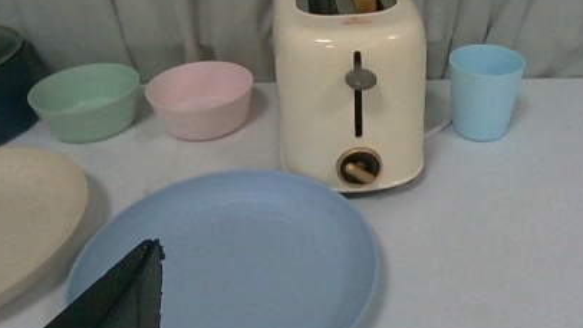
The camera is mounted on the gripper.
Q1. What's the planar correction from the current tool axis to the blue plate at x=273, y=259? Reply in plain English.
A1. It's 0.051 m to the left and 0.258 m down in the gripper's frame.

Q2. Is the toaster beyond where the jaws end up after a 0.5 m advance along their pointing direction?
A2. no

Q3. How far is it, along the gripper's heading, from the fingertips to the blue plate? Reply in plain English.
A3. Roughly 0.261 m ahead of the tips.

